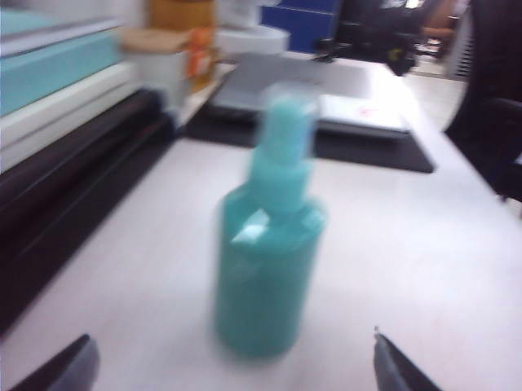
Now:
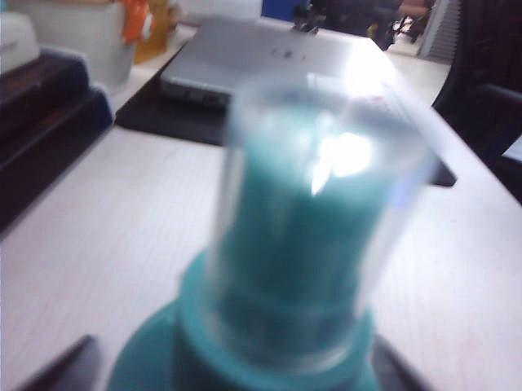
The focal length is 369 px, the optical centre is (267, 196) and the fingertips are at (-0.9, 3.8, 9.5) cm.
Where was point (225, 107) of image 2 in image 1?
[257, 122]
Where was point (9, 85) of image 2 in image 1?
[120, 110]
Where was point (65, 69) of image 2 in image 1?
[150, 99]
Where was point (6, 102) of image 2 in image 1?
[118, 121]
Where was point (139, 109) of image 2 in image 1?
[198, 125]
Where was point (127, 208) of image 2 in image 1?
[195, 187]
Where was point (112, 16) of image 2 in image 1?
[179, 60]
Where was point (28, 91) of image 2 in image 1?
[131, 114]
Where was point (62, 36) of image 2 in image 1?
[148, 76]
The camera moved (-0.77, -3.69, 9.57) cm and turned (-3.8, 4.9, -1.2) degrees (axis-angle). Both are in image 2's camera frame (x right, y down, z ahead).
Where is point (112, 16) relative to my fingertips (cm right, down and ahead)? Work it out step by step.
Match in image 1: (179, 60)
Lens distortion: small
Without the rotation = (179, 60) rotated by (3.8, -4.9, 1.2) degrees = (145, 25)
Shift in x = 145 - 112 = 33 px
Pixels from centre = 145 - 267 = -122 px
Depth = (focal length * move right - pixels from centre * move ahead) / shift = (369 * (-0.77) - (-122) * 9.57) / 33 = (-284.13 - (-1167.54)) / 33 = 883.41 / 33 = 26.8 cm
Right of the camera = (x - centre x) * depth / focal length = (112 - 267) * 26.8 / 369 = -11.3 cm
Down from the camera = (y - centre y) * depth / focal length = (16 - 196) * 26.8 / 369 = -13.1 cm
Offset = (right, down, depth) - fingertips = (-11.3, -13.1, 26.8) - (-0.9, 3.8, 9.5) = (-10.4, -16.9, 17.3) cm
Between the fingers? no
